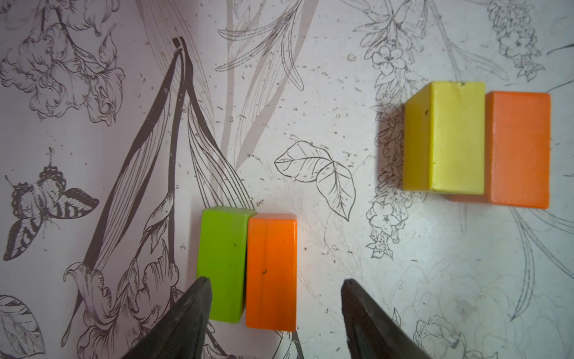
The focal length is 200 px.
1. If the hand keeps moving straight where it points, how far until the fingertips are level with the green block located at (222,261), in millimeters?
25 mm
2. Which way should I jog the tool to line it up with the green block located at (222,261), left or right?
Left
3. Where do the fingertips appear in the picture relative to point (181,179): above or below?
Below
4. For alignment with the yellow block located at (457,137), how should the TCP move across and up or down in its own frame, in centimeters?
10.1 cm to the right, 5.5 cm up
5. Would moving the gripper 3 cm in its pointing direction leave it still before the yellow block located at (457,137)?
Yes
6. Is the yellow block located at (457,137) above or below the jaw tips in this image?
Above
